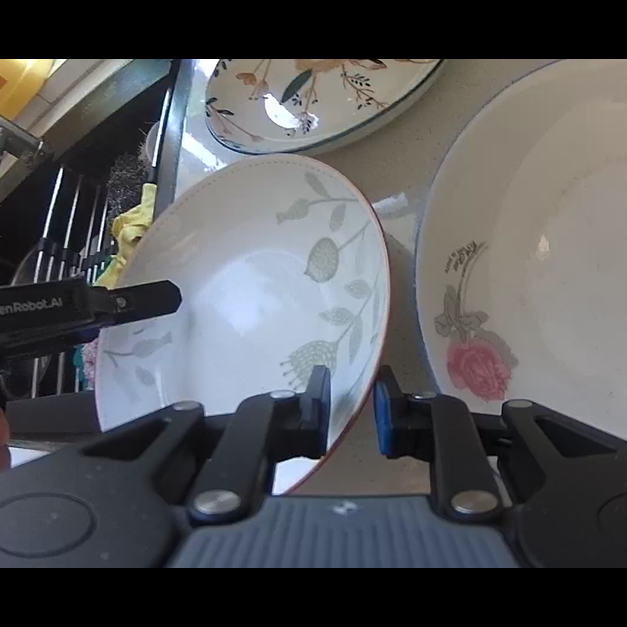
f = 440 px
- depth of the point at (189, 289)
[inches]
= 9.1
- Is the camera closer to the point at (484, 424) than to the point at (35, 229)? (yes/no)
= yes
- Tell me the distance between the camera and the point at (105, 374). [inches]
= 8.4
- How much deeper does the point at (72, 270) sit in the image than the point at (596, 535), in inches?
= 17.7
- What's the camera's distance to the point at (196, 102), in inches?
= 13.3
